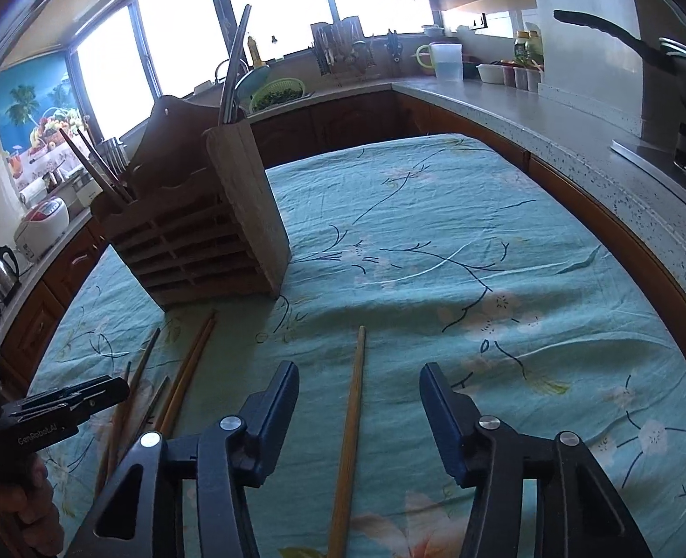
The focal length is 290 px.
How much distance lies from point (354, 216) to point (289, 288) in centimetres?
10.0

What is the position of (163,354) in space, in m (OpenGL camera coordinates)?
(-0.147, -0.059, -0.195)

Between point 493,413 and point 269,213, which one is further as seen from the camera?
point 269,213

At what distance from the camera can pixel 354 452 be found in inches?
4.63

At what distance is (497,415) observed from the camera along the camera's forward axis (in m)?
0.112

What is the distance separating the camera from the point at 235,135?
16.1 centimetres

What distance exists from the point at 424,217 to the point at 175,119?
0.748 ft

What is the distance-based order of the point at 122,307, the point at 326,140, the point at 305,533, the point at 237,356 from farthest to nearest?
the point at 326,140 → the point at 122,307 → the point at 237,356 → the point at 305,533

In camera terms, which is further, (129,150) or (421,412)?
(129,150)

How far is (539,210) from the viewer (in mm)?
218

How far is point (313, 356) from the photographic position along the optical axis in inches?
6.50

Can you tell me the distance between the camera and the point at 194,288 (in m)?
0.214

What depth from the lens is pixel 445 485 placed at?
0.312 feet

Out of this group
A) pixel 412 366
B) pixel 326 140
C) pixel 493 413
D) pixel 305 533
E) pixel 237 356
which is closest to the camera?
pixel 305 533

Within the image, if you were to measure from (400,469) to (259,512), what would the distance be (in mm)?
73

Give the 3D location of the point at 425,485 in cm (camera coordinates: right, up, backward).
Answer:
(3.5, -9.0, -9.8)

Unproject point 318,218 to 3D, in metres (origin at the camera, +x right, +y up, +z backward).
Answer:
(-0.025, 0.061, -0.285)

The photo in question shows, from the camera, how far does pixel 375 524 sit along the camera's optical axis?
0.292 feet

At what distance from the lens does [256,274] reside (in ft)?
0.655

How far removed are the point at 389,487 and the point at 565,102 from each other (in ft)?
2.465

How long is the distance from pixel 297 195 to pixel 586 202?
32.5 cm

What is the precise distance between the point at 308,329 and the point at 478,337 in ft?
0.340

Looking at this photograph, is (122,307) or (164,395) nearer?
(164,395)
